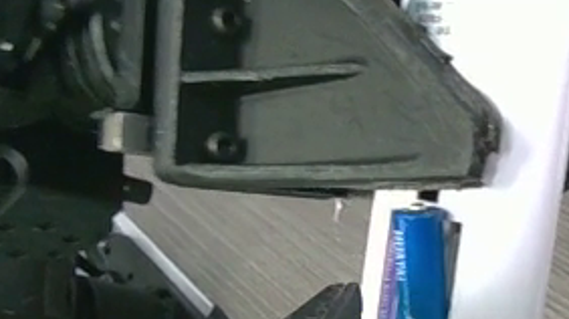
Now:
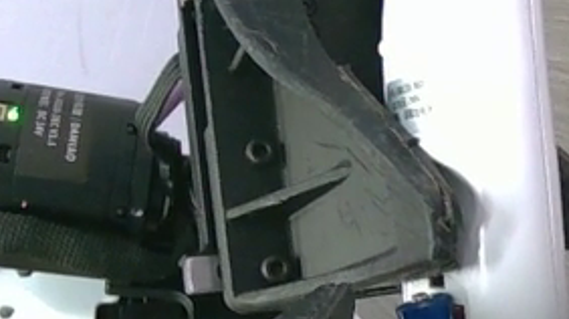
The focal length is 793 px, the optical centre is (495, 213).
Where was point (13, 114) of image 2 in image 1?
out of view
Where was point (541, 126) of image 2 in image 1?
out of view
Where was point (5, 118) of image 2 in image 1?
out of view
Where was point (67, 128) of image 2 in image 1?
out of view
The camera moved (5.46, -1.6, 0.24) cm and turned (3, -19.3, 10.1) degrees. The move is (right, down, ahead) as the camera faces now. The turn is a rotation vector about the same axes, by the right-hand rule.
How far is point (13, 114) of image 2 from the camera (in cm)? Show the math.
Match in image 1: out of view, so can't triangulate
Estimated depth ≈ 24.8 cm
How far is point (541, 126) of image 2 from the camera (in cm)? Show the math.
Match in image 1: out of view, so can't triangulate
Estimated depth ≈ 14.5 cm
